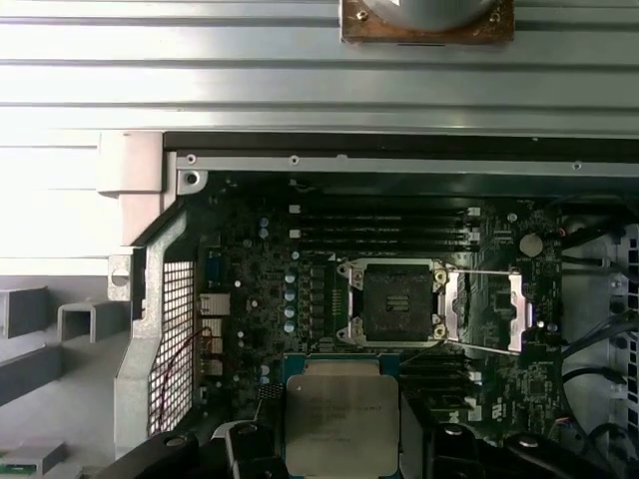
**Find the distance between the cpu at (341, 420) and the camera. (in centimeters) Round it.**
15

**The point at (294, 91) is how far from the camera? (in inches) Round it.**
14

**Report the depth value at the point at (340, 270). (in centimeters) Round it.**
34

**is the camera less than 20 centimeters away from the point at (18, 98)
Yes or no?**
no

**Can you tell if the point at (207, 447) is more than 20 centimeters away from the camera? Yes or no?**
no

